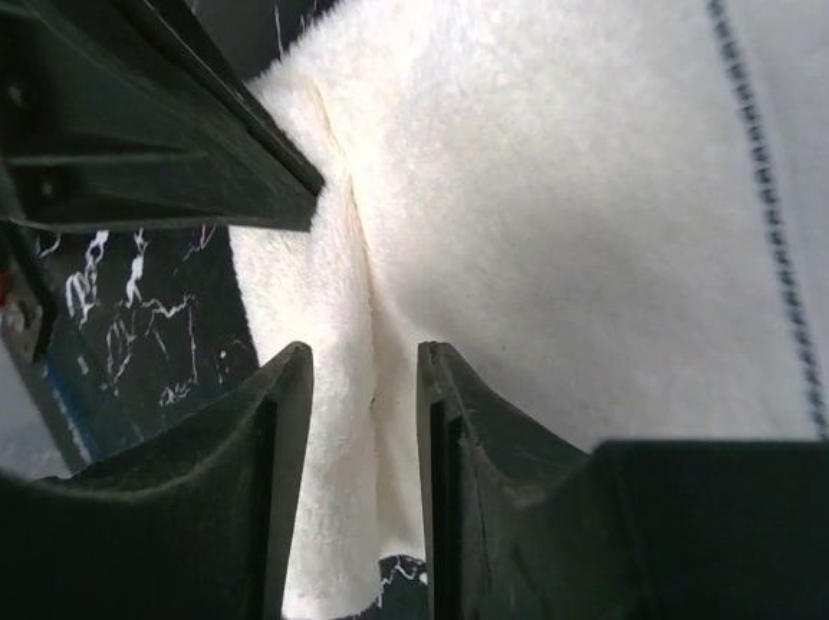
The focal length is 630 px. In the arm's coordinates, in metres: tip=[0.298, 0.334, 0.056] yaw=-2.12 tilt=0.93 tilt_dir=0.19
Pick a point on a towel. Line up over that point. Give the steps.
Towel: pixel (648, 132)
Going straight down, the gripper lands at: (428, 328)
Error right in the image ≈ 0.056 m
Error up in the image ≈ 0.053 m
Image right, in the arm's axes = (cos(yaw), sin(yaw)) = (cos(-2.12), sin(-2.12)) = (-0.522, -0.853)
Image up, in the arm's axes = (-sin(yaw), cos(yaw)) = (0.853, -0.522)
Move = error right × image right + error up × image up = 0.056 × (-0.522, -0.853) + 0.053 × (0.853, -0.522) = (0.016, -0.075) m
Goal = tip + move = (0.298, 0.334) + (0.016, -0.075) = (0.314, 0.259) m
Distance to move = √(0.016² + (-0.075)²) = 0.077 m
Lined up to begin with (within 0.02 m)? 0.077 ≥ 0.02, so no
